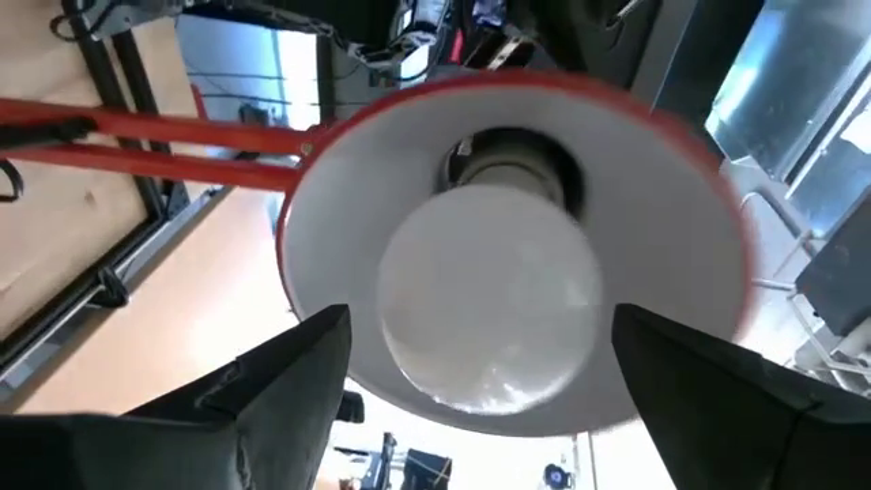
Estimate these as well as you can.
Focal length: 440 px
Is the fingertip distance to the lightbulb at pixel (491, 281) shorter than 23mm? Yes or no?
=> Yes
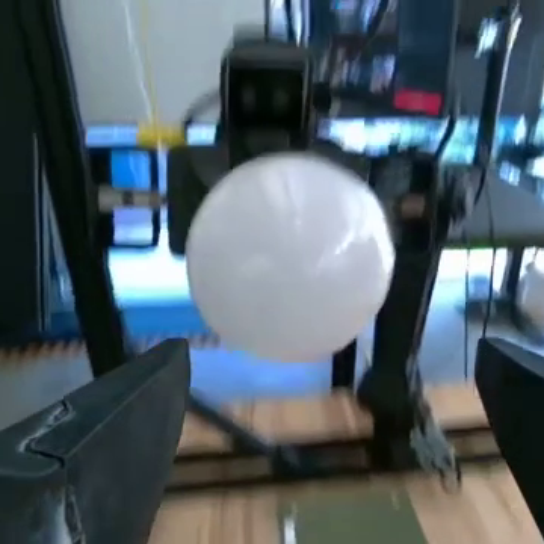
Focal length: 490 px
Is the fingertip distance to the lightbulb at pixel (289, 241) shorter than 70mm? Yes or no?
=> Yes
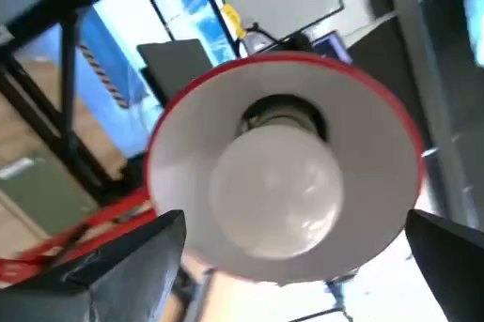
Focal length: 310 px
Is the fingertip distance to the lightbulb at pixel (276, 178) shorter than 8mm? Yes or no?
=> No
